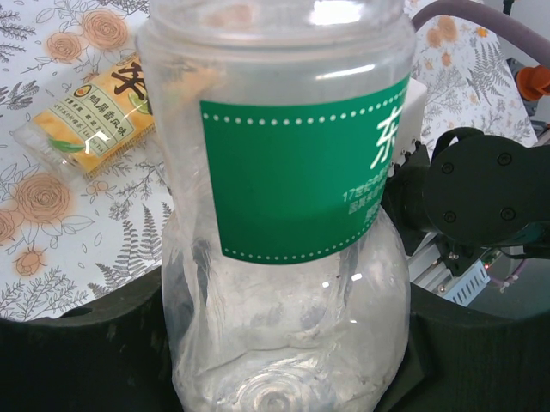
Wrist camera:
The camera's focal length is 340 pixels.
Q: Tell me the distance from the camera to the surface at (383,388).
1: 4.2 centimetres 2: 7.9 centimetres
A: 2
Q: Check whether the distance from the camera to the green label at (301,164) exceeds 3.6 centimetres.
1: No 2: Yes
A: 2
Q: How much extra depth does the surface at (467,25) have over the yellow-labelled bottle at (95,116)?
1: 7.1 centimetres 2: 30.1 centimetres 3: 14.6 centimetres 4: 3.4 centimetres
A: 2
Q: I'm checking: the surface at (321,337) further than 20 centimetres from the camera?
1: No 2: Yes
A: 1
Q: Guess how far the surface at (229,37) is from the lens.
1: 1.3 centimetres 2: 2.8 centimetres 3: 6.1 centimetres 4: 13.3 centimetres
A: 3
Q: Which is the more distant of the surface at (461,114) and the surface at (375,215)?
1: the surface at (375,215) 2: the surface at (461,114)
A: 2
